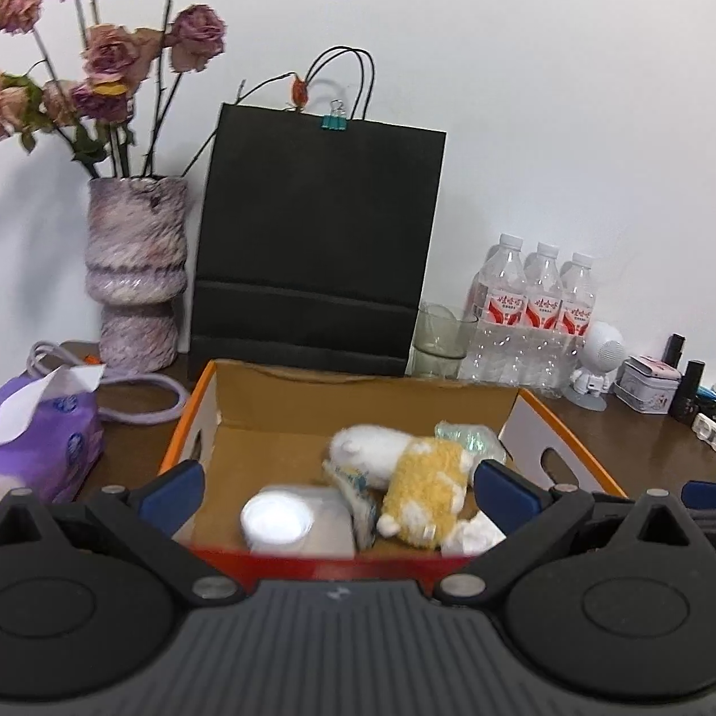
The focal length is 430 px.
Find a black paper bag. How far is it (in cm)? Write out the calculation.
Pixel: (315, 239)
Opposite edges: (198, 239), (425, 269)
Apparent span = sqrt((425 - 198)**2 + (269 - 239)**2) = 229 px
True span ~ 24.8 cm
Depth = focal length * true span / apparent span = 430 * 24.8 / 229 = 46.6 cm
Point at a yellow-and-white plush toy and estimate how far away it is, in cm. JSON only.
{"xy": [426, 480], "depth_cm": 28.7}
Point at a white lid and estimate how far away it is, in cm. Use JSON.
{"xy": [276, 516], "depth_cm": 23.2}
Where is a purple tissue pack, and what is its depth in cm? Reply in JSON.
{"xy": [17, 441], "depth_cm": 21.9}
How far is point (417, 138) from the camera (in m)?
0.40
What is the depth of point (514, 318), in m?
0.55
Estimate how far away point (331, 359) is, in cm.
48.6
